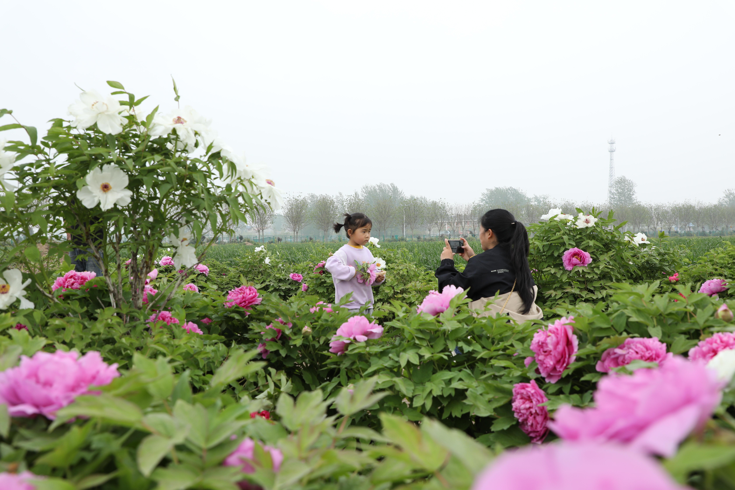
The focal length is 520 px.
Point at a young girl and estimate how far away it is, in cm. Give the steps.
Pixel: (347, 263)
Endpoints: (353, 213), (354, 311)
Size in pixels = √((354 - 353)² + (311 - 213)²) = 98 px
Physical size ≈ 72.7 cm
Distance from the camera = focal length × physical size / size in pixels = 520 × 72.7 / 98 = 385.8 cm
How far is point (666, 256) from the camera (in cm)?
396.2
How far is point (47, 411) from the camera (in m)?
1.033
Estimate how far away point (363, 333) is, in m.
1.853
